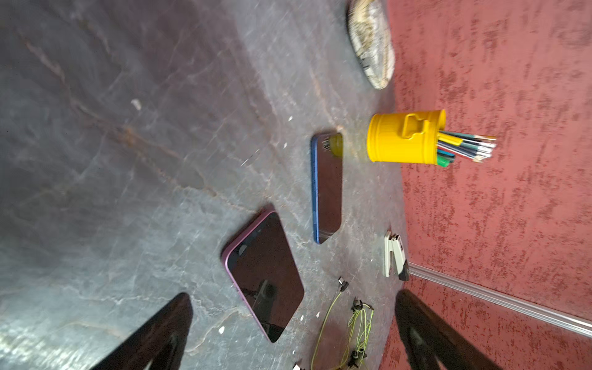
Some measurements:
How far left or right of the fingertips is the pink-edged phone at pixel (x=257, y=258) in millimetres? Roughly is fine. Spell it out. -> left by thirty-six millimetres
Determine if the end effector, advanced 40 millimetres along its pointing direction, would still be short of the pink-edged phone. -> yes
